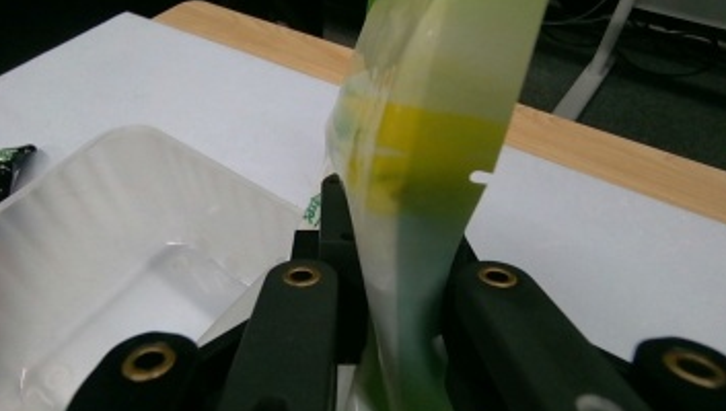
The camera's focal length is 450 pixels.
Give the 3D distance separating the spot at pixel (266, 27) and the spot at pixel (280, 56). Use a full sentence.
As the crow flies, the spot at pixel (266, 27) to the spot at pixel (280, 56) is 0.074 m.
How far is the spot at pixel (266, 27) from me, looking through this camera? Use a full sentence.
The spot at pixel (266, 27) is at a depth of 0.517 m.
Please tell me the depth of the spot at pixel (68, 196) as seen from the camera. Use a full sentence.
Seen from the camera, the spot at pixel (68, 196) lies at a depth of 0.219 m.
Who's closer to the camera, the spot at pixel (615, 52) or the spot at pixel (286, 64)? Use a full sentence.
From the camera's viewpoint, the closer of the spot at pixel (615, 52) and the spot at pixel (286, 64) is the spot at pixel (286, 64).
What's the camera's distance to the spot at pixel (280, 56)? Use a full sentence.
The spot at pixel (280, 56) lies at roughly 0.471 m from the camera.
